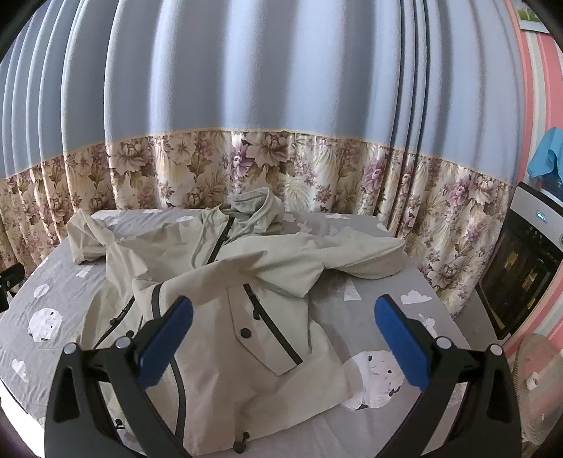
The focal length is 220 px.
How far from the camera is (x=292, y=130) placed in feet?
2.130

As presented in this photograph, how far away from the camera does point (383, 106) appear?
54.3 cm

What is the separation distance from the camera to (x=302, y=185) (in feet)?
2.325

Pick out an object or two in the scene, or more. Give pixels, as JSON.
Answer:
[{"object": "fan", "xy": [537, 383]}, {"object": "black appliance", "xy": [523, 261]}]

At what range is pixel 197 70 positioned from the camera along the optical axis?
50.3 centimetres

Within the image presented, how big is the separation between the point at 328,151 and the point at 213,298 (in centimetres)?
51.6

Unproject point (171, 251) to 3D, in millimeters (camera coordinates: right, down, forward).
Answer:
(-233, 47, 426)

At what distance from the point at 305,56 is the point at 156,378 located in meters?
0.735

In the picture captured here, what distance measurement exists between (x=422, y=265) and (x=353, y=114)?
0.646 m

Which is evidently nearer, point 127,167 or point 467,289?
point 127,167

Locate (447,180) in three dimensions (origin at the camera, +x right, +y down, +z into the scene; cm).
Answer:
(62.0, -18.5, 64.0)

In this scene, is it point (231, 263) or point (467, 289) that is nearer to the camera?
point (231, 263)

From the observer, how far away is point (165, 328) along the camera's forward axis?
78 mm

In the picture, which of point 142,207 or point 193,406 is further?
point 142,207

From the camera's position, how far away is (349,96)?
555 millimetres

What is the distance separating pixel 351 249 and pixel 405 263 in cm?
21.1

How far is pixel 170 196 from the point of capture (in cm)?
63.9

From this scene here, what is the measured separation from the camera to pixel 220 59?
0.516m
